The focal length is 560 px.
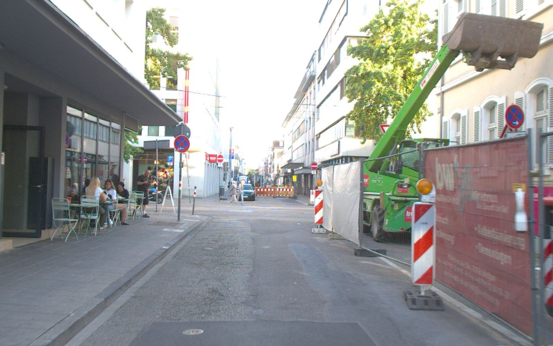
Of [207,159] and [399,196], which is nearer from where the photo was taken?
[399,196]

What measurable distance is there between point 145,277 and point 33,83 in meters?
4.80

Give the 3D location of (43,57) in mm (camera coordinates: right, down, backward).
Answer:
(-4361, -2054, -10374)

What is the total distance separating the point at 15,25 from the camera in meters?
8.25

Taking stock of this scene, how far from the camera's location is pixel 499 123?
1640 cm

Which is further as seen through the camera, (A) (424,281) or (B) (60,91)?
(B) (60,91)

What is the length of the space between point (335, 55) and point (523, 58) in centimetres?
3610

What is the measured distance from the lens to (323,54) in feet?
194

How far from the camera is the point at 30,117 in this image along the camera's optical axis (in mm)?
12485

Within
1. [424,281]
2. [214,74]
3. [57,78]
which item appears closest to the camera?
[424,281]

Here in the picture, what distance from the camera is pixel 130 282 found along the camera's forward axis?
8.23 metres

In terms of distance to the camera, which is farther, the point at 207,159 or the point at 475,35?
the point at 207,159

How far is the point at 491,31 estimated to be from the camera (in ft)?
43.0

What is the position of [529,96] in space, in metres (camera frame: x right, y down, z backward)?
(6.61, -1.91, -14.76)

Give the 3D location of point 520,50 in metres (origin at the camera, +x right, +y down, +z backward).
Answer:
(5.81, -2.77, -13.46)

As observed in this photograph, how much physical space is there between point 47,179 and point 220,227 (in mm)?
7115

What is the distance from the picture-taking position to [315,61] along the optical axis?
66.3 meters

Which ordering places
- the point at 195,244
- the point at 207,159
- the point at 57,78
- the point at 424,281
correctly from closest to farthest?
the point at 424,281 → the point at 57,78 → the point at 195,244 → the point at 207,159

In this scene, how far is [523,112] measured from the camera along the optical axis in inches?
551

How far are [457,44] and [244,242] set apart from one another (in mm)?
6802

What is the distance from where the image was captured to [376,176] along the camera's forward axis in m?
18.0

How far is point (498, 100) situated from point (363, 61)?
879 inches

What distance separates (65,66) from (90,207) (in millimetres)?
3864
